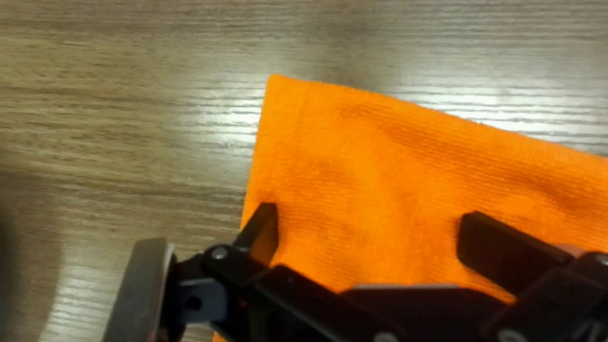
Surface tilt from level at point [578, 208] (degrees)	37
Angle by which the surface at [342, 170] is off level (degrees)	5
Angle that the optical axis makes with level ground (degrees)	79
